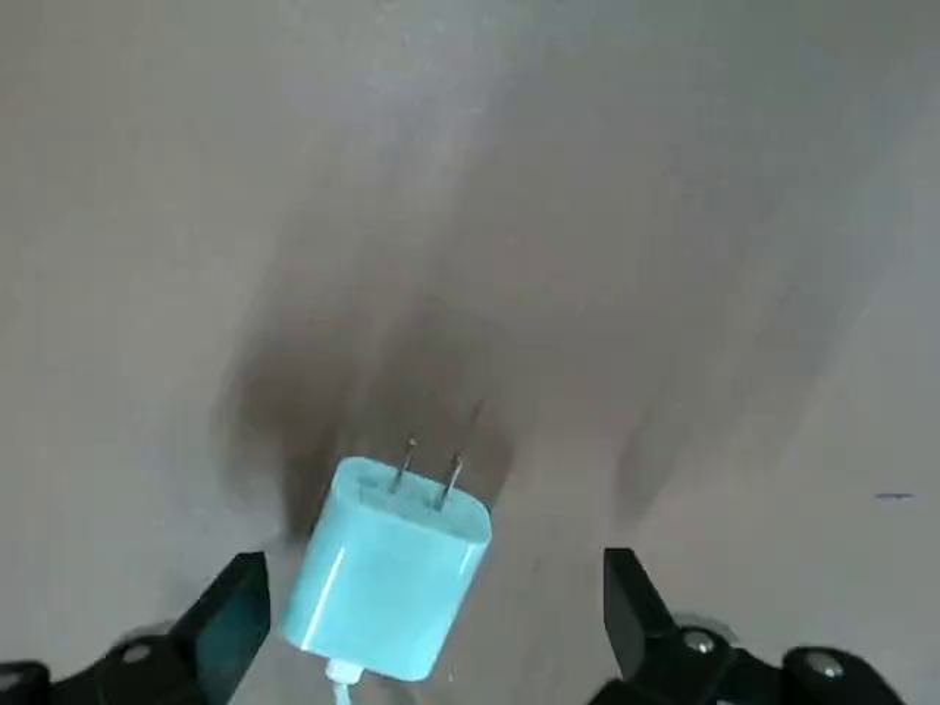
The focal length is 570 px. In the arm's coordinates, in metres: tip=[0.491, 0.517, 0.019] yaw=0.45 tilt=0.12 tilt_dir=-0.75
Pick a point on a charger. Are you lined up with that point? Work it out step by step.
Charger: pixel (388, 572)
Spot straight below the gripper: (440, 554)
Error right in the picture ~ -0.012 m
Error up in the picture ~ 0.006 m, ignoring height (the point only appears below the landing spot because of the viewpoint)
Picture right, in the arm's axes = (cos(yaw), sin(yaw)) = (cos(0.45), sin(0.45)) = (0.900, 0.435)
Picture up, in the arm's axes = (-sin(yaw), cos(yaw)) = (-0.435, 0.900)
Move = error right * picture right + error up * picture up = -0.012 * (0.900, 0.435) + 0.006 * (-0.435, 0.900) = (-0.013, 0.000) m
New position = tip + move = (0.491, 0.517) + (-0.013, 0.000) = (0.478, 0.517) m
Length of the move = sqrt((-0.013)**2 + 0.000**2) = 0.013 m
Lined up (within 0.02 m)? 0.013 < 0.02, so yes
